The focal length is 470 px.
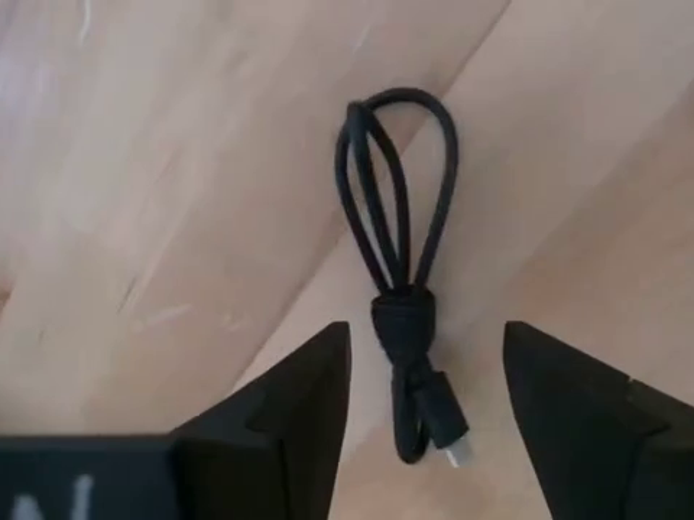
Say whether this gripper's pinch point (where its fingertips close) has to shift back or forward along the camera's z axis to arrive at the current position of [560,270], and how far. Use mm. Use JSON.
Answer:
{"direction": "forward", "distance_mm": 20}

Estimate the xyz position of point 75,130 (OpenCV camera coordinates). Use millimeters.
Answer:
(-90, -43, 165)

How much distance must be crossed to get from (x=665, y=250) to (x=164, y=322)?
0.541 ft

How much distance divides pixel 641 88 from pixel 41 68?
18.2 centimetres

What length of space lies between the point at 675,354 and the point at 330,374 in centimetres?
10.6

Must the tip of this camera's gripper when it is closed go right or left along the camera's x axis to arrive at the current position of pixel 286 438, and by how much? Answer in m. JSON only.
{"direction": "left", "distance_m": 0.028}

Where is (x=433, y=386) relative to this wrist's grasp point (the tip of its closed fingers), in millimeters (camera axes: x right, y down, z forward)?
(6, 18, 30)

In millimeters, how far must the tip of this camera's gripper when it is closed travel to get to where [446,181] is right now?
48

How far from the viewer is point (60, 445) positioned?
0.121 feet

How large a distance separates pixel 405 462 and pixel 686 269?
10.5cm

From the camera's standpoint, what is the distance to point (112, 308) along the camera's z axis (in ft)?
0.60

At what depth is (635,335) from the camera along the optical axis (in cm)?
12.6

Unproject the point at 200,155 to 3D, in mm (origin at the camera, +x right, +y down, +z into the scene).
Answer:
(-46, -33, 153)

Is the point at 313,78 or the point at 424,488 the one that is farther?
the point at 424,488

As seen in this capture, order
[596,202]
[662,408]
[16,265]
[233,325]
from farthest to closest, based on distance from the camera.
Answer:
[16,265] > [233,325] > [596,202] > [662,408]

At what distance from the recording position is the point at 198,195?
6.19 inches

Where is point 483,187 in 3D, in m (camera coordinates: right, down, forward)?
(0.038, -0.020, 0.129)

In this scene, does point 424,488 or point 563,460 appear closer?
point 563,460

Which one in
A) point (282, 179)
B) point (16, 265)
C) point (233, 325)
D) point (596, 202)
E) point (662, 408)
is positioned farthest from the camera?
point (16, 265)

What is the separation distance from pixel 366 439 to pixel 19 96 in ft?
0.55

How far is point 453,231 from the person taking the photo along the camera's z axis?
135 mm

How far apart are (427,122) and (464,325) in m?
0.06

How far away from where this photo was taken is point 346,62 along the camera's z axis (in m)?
0.13

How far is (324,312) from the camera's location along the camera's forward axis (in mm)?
155

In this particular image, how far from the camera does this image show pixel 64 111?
16.4 centimetres

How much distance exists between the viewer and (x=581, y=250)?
125 mm

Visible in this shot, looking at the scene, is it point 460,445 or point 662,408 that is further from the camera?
point 460,445
